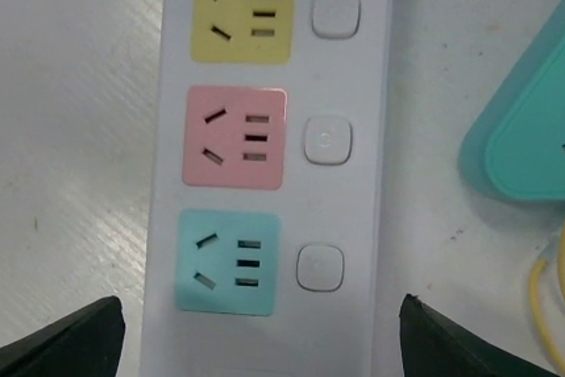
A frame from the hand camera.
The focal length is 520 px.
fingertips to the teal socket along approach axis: 1 in
